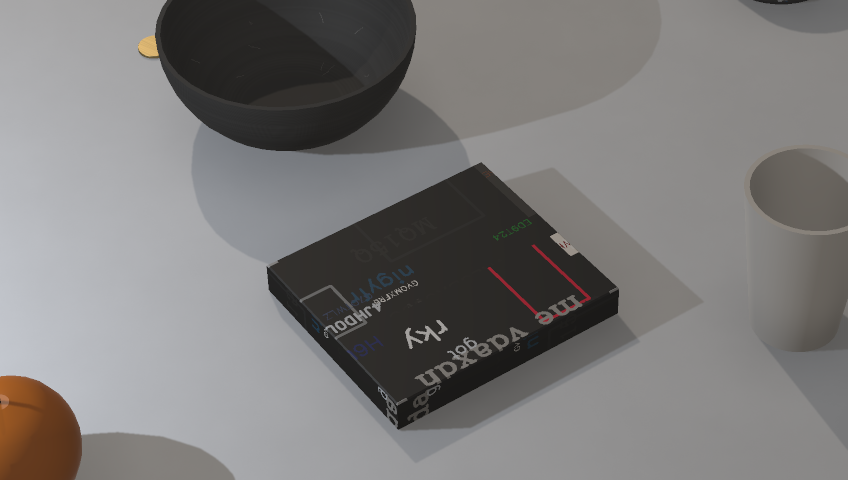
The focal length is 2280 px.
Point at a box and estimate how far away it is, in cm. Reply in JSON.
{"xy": [441, 293], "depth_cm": 124.0}
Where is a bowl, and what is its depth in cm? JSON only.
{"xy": [285, 65], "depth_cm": 140.8}
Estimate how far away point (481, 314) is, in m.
1.228
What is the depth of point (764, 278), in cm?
120.0
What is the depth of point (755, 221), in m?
1.177
